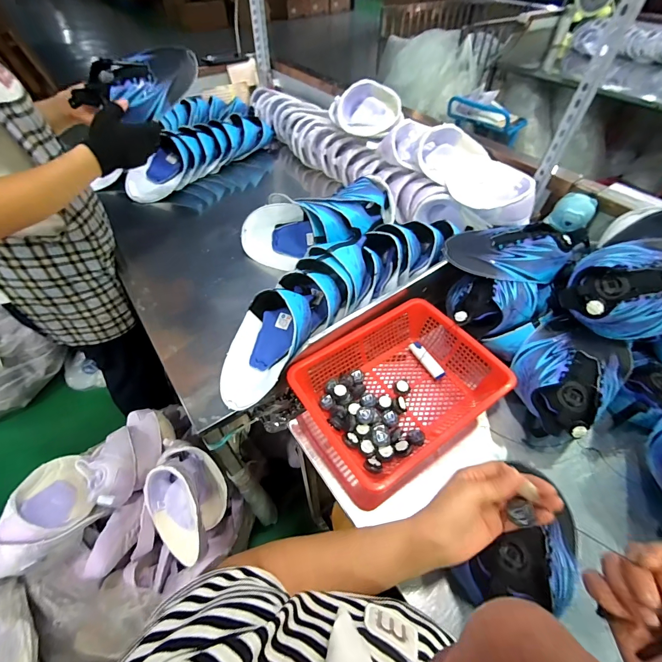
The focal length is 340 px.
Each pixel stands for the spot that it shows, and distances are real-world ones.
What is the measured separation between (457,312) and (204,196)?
883 millimetres

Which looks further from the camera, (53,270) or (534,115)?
(534,115)

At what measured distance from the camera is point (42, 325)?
725 millimetres

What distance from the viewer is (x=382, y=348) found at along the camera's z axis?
0.633m

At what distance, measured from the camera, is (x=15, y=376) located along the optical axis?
1.288 metres

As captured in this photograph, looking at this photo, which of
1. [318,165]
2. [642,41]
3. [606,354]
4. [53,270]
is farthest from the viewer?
[642,41]

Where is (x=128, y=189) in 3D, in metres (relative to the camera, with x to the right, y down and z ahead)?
(-0.575, -0.400, 0.959)

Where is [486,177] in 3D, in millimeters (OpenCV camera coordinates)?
(345, -341, 753)

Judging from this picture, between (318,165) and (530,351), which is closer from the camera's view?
(530,351)

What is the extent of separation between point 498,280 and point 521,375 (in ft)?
0.566

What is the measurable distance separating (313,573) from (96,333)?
0.722 meters

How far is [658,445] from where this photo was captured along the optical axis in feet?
1.599

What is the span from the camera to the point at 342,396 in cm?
56.2

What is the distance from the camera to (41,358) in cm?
129.3

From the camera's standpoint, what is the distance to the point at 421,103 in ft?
6.727

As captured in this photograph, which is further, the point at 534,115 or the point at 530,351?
the point at 534,115

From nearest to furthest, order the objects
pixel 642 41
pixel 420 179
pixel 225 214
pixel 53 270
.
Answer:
pixel 53 270 → pixel 420 179 → pixel 225 214 → pixel 642 41

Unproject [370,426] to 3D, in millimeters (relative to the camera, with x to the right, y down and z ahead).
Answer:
(63, 151, 535)

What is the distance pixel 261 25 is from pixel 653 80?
7.062ft

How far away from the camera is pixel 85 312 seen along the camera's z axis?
0.736m

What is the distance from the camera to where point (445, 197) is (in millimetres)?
755

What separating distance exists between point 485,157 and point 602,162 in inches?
69.93

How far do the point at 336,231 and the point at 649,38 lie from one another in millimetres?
2395
